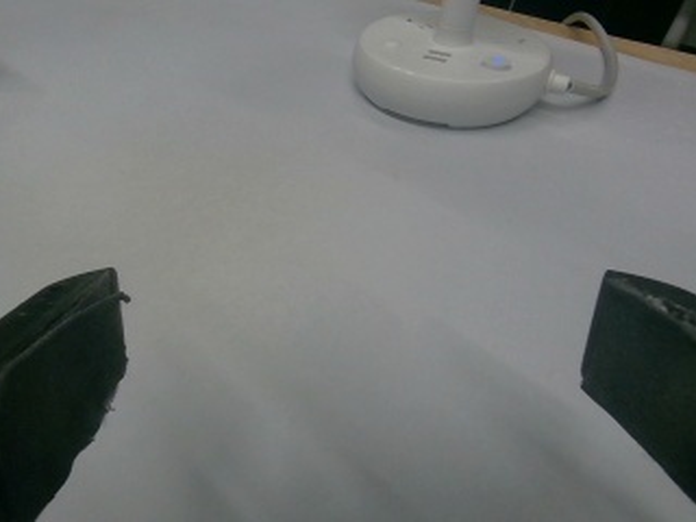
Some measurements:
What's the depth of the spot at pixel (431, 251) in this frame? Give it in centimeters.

20.5 centimeters

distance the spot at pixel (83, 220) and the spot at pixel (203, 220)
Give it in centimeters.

5.5 centimeters

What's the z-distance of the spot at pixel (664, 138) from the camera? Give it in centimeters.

28.4 centimeters

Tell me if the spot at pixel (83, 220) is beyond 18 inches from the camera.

No

